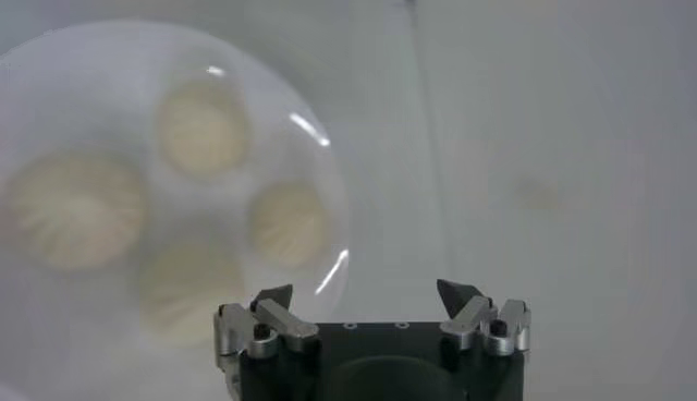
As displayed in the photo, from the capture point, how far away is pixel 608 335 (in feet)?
1.315

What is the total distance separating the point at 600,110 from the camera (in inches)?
15.78

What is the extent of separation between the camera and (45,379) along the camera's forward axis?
0.727 ft

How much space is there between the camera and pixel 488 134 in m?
0.504

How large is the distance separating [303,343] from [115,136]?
9.28 inches

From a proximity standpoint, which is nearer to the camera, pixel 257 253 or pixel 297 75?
pixel 257 253

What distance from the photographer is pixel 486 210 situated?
511mm

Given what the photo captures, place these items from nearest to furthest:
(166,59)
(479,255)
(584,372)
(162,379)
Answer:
(162,379), (166,59), (584,372), (479,255)

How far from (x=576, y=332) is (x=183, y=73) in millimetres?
507

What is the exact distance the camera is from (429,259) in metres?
0.518

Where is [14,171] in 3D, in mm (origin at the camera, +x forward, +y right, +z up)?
(230, -218, 23)

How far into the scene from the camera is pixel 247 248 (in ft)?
1.097

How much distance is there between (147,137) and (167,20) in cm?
11.9

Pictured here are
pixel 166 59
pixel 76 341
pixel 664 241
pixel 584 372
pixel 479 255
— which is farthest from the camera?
pixel 479 255

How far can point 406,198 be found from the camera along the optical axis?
1.658 feet

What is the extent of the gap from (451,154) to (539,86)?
0.149 metres

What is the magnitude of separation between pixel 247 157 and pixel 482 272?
365mm

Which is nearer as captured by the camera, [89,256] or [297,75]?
[89,256]

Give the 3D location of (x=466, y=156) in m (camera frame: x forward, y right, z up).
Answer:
(0.531, 0.171, 0.075)

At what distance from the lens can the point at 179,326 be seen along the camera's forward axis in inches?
11.11

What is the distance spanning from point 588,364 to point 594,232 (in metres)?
0.156

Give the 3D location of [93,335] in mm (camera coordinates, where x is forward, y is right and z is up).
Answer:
(247, -179, -89)

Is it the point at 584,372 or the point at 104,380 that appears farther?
the point at 584,372
